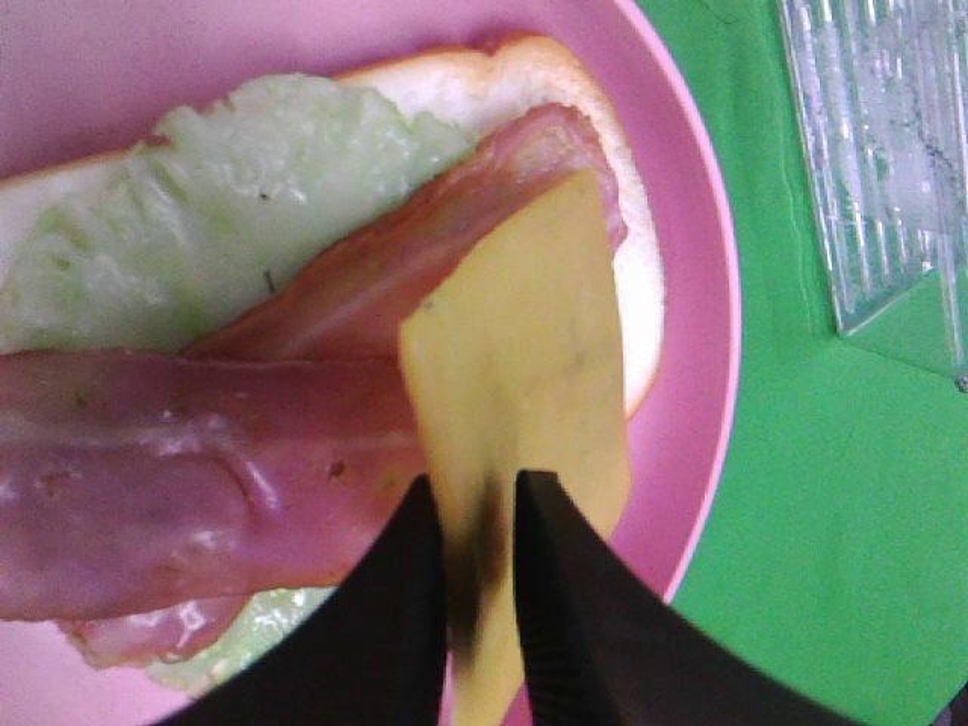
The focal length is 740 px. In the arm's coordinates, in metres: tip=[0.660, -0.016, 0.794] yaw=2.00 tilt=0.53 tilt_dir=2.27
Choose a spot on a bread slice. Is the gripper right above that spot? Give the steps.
Bread slice: at (475, 89)
Going straight down, the gripper lands at: (480, 526)
Offset right in the picture ≈ 0.022 m
Offset up in the picture ≈ 0.070 m
Picture right, in the arm's axes = (cos(yaw), sin(yaw)) = (cos(2.00), sin(2.00)) = (-0.416, 0.909)
Picture up, in the arm's axes = (-sin(yaw), cos(yaw)) = (-0.909, -0.416)
Move = offset right × picture right + offset up × picture up = 0.022 × (-0.416, 0.909) + 0.070 × (-0.909, -0.416) = (-0.073, -0.009) m
Target = tip + move = (0.660, -0.016) + (-0.073, -0.009) = (0.587, -0.025) m
Length of the move = √((-0.073)² + (-0.009)²) = 0.074 m
Lined up (within 0.02 m)? 0.074 ≥ 0.02, so no
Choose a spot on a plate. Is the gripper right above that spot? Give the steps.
Plate: at (93, 71)
Going straight down, the gripper lands at: (480, 526)
Offset right in the picture ≈ -0.045 m
Offset up in the picture ≈ 0.070 m
Picture right, in the arm's axes = (cos(yaw), sin(yaw)) = (cos(2.00), sin(2.00)) = (-0.416, 0.909)
Picture up, in the arm's axes = (-sin(yaw), cos(yaw)) = (-0.909, -0.416)
Move = offset right × picture right + offset up × picture up = -0.045 × (-0.416, 0.909) + 0.070 × (-0.909, -0.416) = (-0.045, -0.070) m
Target = tip + move = (0.660, -0.016) + (-0.045, -0.070) = (0.615, -0.086) m
Length of the move = √((-0.045)² + (-0.070)²) = 0.083 m
Lined up (within 0.02 m)? 0.083 ≥ 0.02, so no
